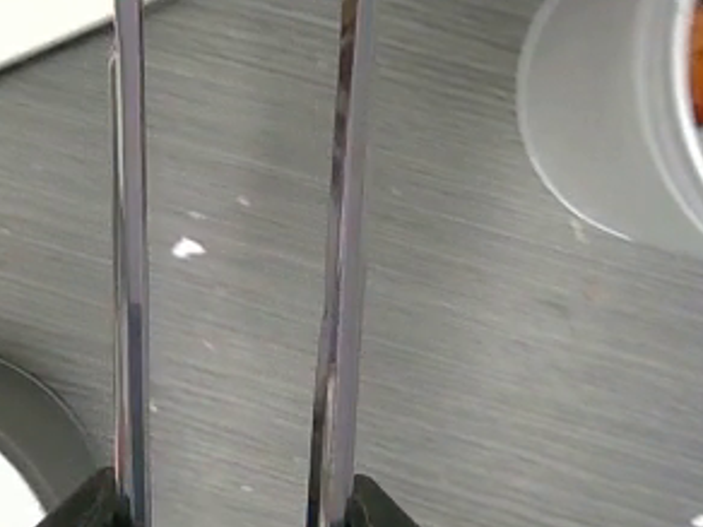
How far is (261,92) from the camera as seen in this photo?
34.8 centimetres

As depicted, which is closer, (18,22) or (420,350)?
(18,22)

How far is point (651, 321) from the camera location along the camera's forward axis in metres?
0.36

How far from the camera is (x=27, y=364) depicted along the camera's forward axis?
1.169 feet

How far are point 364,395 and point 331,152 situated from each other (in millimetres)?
92

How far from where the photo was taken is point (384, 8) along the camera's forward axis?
1.138 feet

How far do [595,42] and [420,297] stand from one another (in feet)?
0.42

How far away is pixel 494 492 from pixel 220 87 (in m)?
0.18

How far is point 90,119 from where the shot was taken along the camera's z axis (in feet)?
1.14

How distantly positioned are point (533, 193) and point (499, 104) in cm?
3.4

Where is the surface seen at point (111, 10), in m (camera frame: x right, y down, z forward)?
(-0.081, -0.085, 0.324)

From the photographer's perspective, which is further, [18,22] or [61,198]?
[61,198]

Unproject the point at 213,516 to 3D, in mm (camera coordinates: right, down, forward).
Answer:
(-55, 100, 365)

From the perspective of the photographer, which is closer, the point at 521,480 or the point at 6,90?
the point at 6,90

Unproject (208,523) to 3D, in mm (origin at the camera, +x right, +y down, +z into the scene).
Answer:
(-57, 103, 365)

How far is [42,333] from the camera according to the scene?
355 mm

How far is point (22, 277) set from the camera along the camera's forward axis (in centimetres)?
35.3

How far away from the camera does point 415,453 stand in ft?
1.20

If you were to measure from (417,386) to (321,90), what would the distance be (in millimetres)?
115

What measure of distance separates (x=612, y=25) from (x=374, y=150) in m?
0.12

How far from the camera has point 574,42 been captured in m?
0.28
